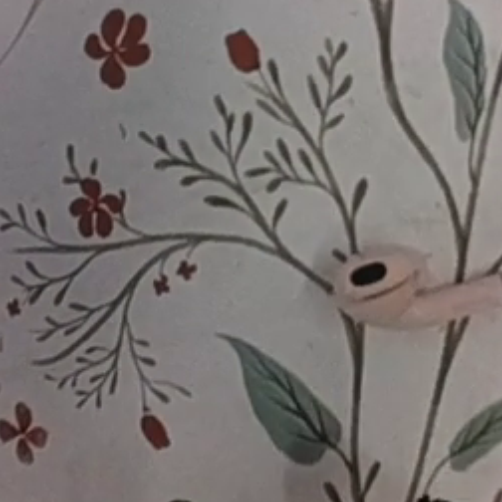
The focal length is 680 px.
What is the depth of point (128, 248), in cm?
14.1
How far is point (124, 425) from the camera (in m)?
0.139
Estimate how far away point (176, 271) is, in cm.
13.8
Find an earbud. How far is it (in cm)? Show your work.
Location: (381, 285)
Edge pixels: (423, 255), (423, 327)
Size in pixels = 327 - 255 = 72 px
Physical size ≈ 1.4 cm
Distance from the camera = focal length · physical size / size in pixels = 680 · 1.4 / 72 = 13.2 cm
